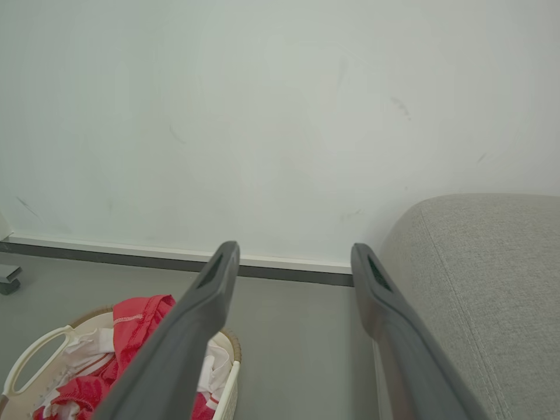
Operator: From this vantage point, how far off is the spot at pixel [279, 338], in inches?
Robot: Around 23.1in.
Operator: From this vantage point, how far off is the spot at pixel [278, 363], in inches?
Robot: Around 21.1in.
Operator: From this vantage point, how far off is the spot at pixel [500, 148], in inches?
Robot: Around 18.9in.
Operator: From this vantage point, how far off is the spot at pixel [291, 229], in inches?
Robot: Around 25.6in.
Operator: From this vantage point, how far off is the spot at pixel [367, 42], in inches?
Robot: Around 17.6in.
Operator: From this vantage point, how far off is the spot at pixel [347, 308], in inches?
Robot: Around 25.3in.
